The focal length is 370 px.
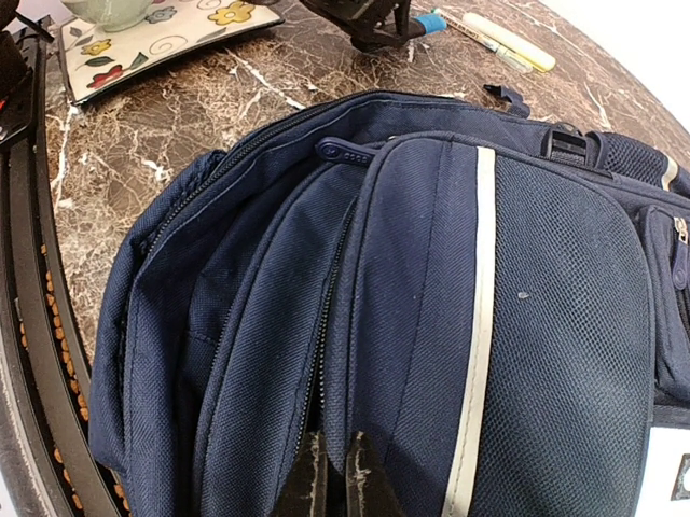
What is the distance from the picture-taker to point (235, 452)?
102mm

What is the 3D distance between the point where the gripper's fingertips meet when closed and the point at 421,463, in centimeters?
3.2

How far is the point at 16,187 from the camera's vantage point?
21.2 centimetres

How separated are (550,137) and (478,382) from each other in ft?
0.555

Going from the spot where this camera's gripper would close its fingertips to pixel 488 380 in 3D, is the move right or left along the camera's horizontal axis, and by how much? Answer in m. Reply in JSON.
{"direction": "right", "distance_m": 0.053}

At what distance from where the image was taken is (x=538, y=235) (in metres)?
0.142

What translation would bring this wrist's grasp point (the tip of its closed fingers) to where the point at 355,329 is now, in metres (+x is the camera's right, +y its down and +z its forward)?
(0.006, -0.030, 0.020)

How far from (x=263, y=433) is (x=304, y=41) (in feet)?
1.072

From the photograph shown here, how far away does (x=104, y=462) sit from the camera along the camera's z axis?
11.0cm

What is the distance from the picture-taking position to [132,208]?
212mm

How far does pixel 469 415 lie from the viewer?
0.364ft

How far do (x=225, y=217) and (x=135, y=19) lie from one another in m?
0.319

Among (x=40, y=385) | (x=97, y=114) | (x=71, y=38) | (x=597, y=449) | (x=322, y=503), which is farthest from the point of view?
(x=71, y=38)

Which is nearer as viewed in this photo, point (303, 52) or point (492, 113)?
point (492, 113)

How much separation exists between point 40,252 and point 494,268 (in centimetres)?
26.7

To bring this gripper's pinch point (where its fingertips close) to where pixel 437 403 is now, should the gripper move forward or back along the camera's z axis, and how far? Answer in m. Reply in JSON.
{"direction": "forward", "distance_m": 0.019}

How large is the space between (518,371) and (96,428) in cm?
16.0

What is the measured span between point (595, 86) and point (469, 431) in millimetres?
441

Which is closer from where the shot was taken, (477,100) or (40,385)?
(40,385)

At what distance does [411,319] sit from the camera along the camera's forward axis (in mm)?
125

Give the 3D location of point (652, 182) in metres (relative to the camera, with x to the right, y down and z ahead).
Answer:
(0.220, -0.053, 0.186)

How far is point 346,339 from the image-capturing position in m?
0.110

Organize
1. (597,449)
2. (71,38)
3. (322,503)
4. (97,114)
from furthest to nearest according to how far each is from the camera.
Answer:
(71,38) > (97,114) > (597,449) > (322,503)

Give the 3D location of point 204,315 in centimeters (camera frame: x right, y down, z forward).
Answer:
(-5.4, 2.3, 14.6)

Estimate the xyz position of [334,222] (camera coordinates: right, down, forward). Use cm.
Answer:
(0.0, -1.5, 15.2)

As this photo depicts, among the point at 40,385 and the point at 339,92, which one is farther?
the point at 339,92

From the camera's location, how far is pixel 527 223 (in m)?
0.144
